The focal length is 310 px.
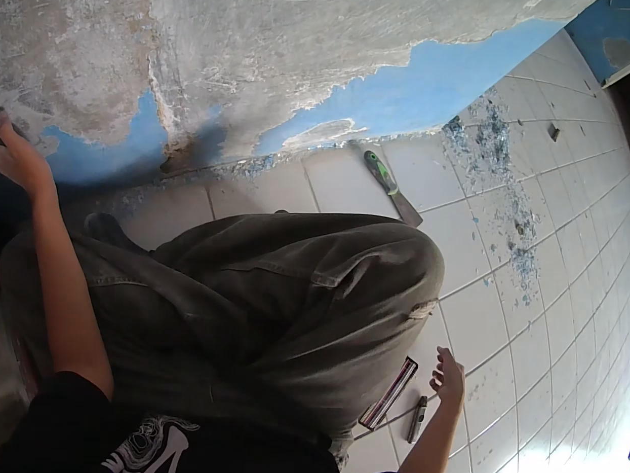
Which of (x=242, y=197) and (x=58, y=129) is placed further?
(x=242, y=197)

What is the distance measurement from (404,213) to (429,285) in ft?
1.113

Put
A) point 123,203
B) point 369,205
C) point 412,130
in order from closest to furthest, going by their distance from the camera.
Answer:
point 123,203
point 369,205
point 412,130

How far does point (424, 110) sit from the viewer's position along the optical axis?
64.1cm

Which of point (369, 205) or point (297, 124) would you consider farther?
point (369, 205)

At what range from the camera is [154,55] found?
258 mm

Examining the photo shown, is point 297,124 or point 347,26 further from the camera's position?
point 297,124

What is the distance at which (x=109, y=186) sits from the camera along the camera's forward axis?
0.488 meters

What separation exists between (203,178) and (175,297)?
285mm

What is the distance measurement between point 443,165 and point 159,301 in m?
0.715

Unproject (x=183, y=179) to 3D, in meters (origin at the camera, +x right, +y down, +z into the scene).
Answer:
(-0.256, -0.113, 0.568)

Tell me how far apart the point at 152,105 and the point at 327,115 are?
1.044 ft

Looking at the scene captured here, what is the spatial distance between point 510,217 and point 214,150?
801 millimetres

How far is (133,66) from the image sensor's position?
0.258m

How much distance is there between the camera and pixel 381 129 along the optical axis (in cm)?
68.6

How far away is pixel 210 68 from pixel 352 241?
0.273m

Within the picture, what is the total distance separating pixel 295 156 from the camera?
647 millimetres

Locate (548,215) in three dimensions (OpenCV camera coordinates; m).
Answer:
(0.803, -0.072, 0.852)

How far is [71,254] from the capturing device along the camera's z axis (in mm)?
272

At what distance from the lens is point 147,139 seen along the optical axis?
41.1cm

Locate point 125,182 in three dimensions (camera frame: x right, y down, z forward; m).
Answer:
(-0.355, -0.103, 0.505)

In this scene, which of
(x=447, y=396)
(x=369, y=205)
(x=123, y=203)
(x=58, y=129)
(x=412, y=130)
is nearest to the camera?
(x=58, y=129)

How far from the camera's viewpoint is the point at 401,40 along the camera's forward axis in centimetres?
36.9
